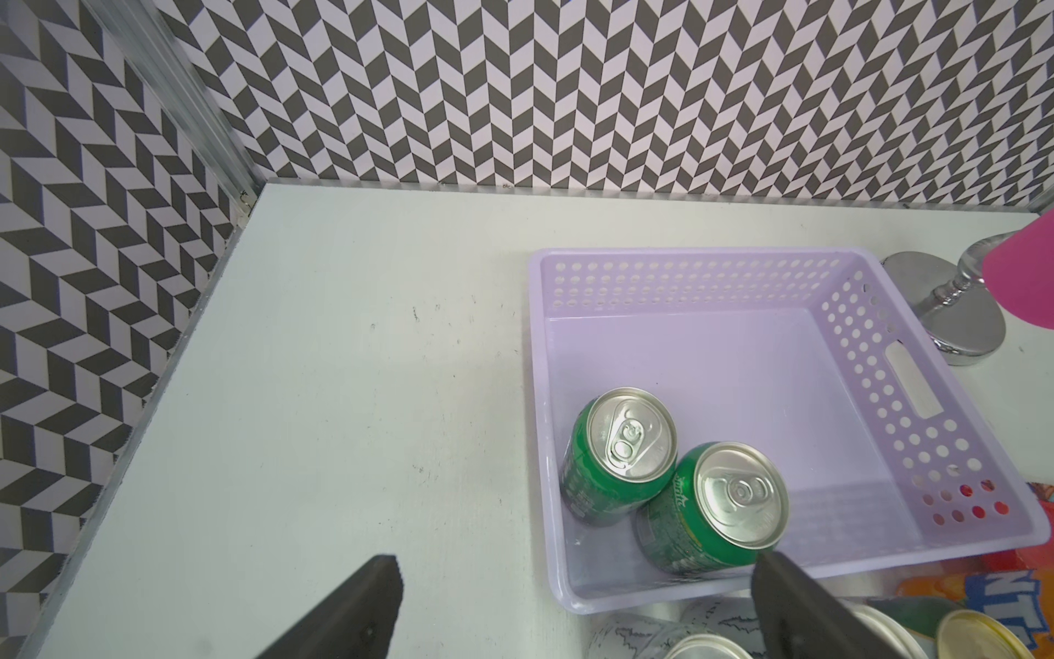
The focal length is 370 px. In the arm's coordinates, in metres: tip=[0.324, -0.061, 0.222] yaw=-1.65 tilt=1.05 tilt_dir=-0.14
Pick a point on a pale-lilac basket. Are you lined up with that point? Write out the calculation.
Pale-lilac basket: at (684, 256)
Going straight down, the gripper lands at: (528, 591)
Gap right in the image ≈ 0.135 m
Gap up in the image ≈ 0.244 m
Image right, in the arm's axes = (cos(yaw), sin(yaw)) = (cos(-1.65), sin(-1.65)) = (-0.079, -0.997)
Image up, in the arm's axes = (-sin(yaw), cos(yaw)) = (0.997, -0.079)
Move = gap right * image right + gap up * image up = 0.135 * (-0.079, -0.997) + 0.244 * (0.997, -0.079) = (0.233, -0.154) m
Target = tip + move = (0.324, -0.061) + (0.233, -0.154) = (0.557, -0.215) m
Distance to move = sqrt(0.233^2 + (-0.154)^2) = 0.279 m
Lined up (within 0.02 m)? 0.279 >= 0.02, so no
